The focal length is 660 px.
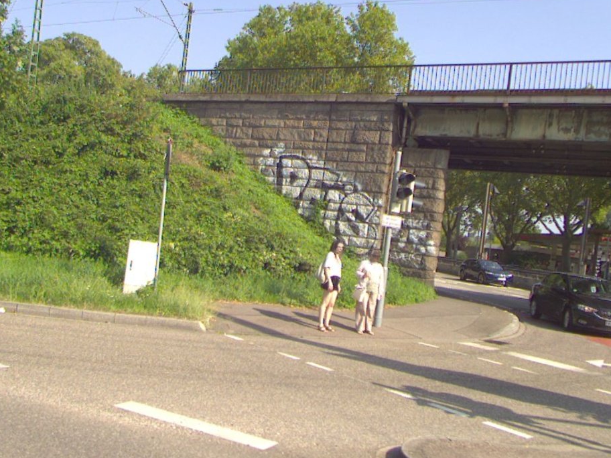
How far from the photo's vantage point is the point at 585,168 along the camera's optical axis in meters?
28.3

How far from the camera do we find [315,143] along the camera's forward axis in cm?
2383

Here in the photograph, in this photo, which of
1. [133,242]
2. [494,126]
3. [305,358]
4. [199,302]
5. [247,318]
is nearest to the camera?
[305,358]

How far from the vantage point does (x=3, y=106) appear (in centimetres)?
1656

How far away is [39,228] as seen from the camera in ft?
50.7

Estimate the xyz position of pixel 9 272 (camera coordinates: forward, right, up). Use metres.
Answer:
(11.86, -5.48, -0.77)

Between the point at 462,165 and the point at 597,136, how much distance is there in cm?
798

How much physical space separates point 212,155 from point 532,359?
15.0 m

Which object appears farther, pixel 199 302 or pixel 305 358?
pixel 199 302

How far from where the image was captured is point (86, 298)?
1067cm

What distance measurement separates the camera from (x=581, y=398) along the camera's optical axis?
8910 millimetres

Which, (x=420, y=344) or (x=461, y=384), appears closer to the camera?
(x=461, y=384)

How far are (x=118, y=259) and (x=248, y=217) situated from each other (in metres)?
4.79

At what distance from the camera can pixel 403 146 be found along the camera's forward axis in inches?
923

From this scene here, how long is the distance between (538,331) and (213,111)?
48.1 feet

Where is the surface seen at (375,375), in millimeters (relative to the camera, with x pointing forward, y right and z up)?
(8752, 904, -1857)

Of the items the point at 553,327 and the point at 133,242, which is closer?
the point at 133,242

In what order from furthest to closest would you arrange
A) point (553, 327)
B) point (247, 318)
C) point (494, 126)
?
point (494, 126) → point (553, 327) → point (247, 318)

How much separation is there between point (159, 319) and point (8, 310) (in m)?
2.36

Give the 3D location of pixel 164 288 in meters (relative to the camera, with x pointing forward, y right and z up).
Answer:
(12.59, -2.73, -1.12)

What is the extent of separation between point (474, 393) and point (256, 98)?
18347 mm

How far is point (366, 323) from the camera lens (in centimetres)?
1276

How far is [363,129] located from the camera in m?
23.1
